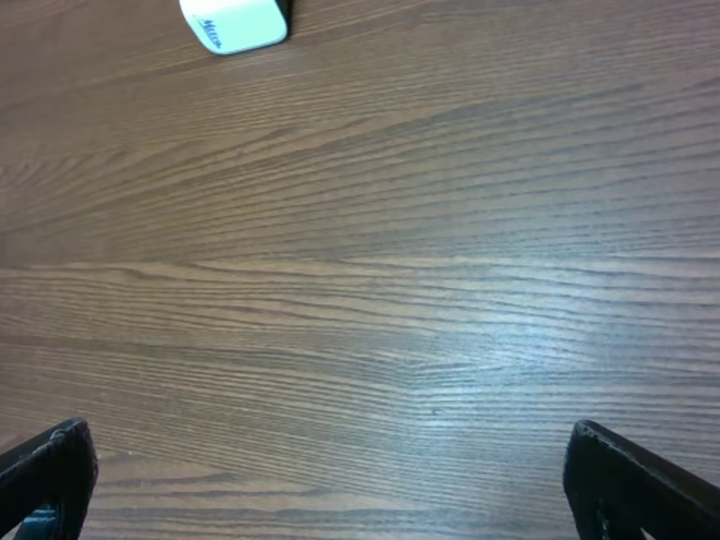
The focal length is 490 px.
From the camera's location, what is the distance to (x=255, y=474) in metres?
0.350

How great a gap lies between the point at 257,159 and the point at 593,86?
265 millimetres

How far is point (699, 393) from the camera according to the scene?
0.284m

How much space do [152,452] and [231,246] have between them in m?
0.178

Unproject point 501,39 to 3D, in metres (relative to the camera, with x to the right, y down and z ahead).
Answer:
(0.108, -0.177, 0.379)

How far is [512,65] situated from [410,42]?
0.286 feet

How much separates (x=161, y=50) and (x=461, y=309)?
16.38 inches

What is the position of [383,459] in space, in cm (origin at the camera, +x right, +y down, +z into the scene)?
(1.5, 12.6, 32.6)

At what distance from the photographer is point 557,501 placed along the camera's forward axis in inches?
11.43

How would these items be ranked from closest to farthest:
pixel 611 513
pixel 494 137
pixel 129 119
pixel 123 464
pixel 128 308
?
pixel 611 513 < pixel 494 137 < pixel 123 464 < pixel 128 308 < pixel 129 119

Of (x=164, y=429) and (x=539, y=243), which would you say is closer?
(x=539, y=243)

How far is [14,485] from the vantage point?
0.069 meters

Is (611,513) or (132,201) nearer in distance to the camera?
(611,513)

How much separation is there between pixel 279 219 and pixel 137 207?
158mm

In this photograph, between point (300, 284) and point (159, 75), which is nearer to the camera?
point (300, 284)

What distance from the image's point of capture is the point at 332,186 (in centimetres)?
39.2

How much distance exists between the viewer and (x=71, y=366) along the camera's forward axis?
0.428 m

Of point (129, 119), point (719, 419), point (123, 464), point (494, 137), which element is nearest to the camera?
point (719, 419)

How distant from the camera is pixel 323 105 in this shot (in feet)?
1.364

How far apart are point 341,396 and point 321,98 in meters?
0.250

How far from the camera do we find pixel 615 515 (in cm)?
8.3

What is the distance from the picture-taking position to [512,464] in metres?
0.303

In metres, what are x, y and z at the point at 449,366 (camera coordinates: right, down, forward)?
(0.059, 0.064, 0.329)
